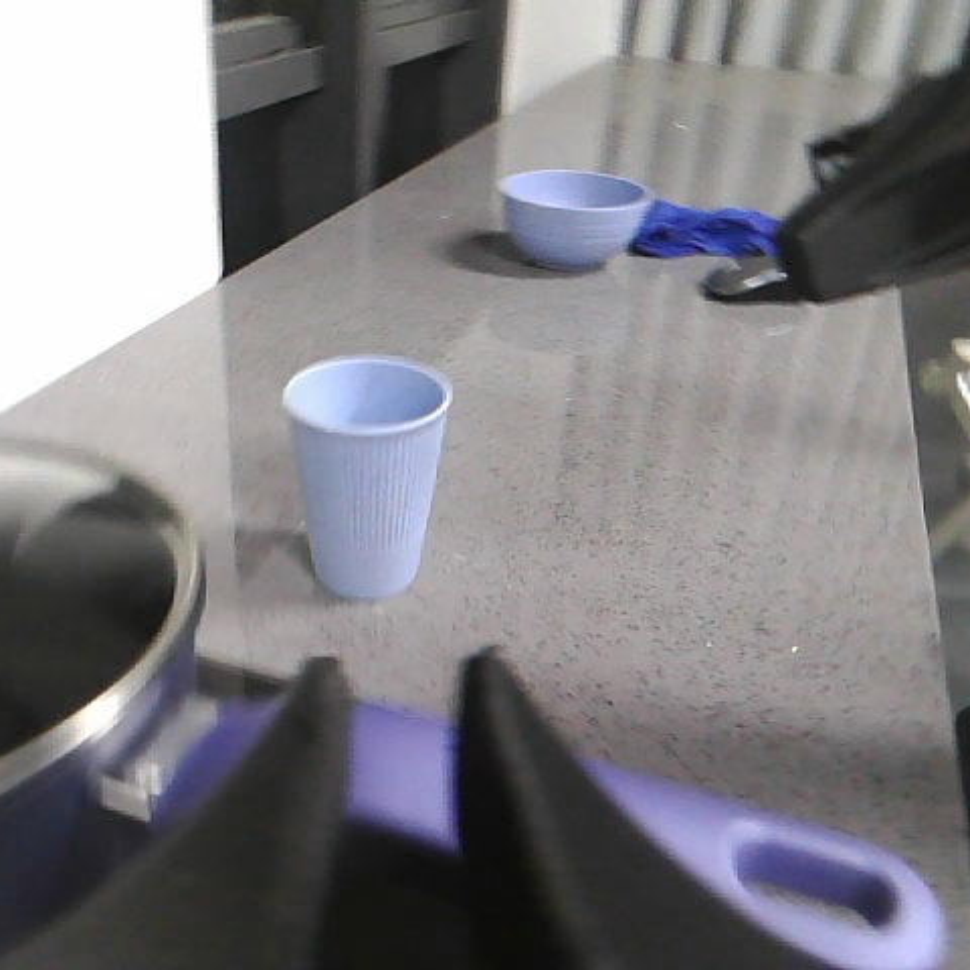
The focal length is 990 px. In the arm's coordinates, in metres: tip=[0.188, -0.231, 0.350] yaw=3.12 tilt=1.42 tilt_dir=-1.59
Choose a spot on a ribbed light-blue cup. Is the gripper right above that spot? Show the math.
Ribbed light-blue cup: pixel (362, 473)
Spot straight below the gripper: below the picture
Offset right in the picture ≈ -0.014 m
Offset up in the picture ≈ 0.326 m
Picture right, in the arm's axes = (cos(yaw), sin(yaw)) = (cos(3.12), sin(3.12)) = (-1.000, 0.022)
Picture up, in the arm's axes = (-sin(yaw), cos(yaw)) = (-0.022, -1.000)
Move = offset right × picture right + offset up × picture up = -0.014 × (-1.000, 0.022) + 0.326 × (-0.022, -1.000) = (0.007, -0.326) m
Target = tip + move = (0.188, -0.231) + (0.007, -0.326) = (0.195, -0.557) m
Length of the move = √(0.007² + (-0.326)²) = 0.326 m
Lined up (within 0.02 m)? 0.326 ≥ 0.02, so no
